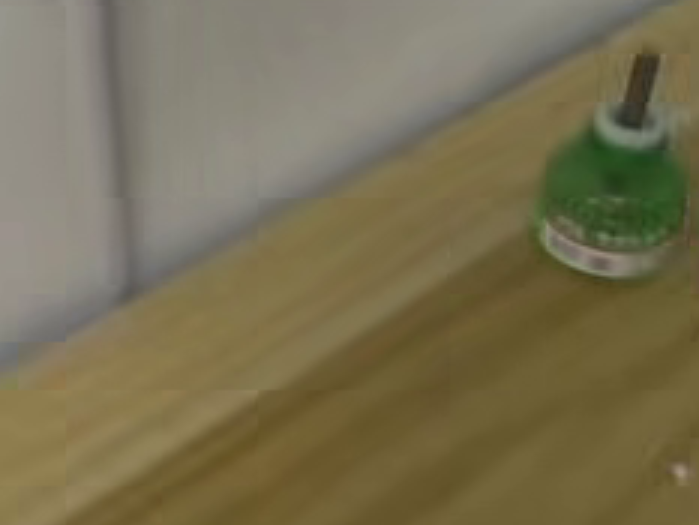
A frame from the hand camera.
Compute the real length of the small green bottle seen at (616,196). About 2.7 in
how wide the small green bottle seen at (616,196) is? About 1.6 in
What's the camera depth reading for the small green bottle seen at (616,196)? About 13.9 in
